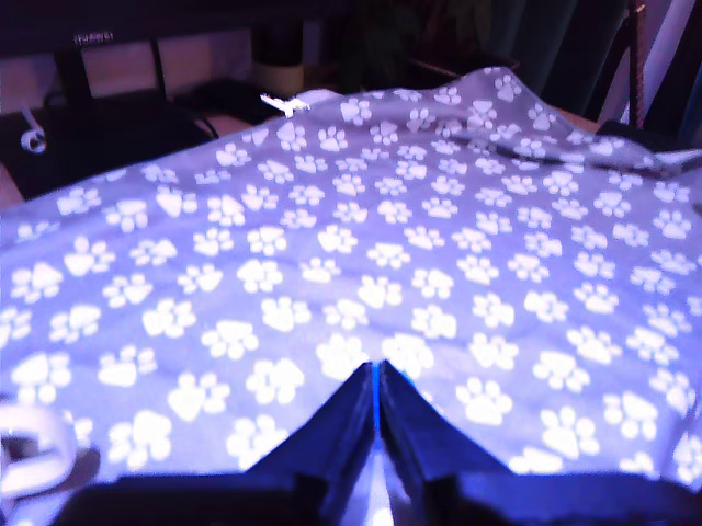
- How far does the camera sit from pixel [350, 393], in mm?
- 107 millimetres
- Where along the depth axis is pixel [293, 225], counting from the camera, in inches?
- 16 inches
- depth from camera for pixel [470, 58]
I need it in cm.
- 66 centimetres
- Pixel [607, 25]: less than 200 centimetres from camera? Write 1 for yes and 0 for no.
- 1
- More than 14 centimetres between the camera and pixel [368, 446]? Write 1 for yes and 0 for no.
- 0
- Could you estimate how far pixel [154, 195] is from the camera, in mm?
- 401 millimetres
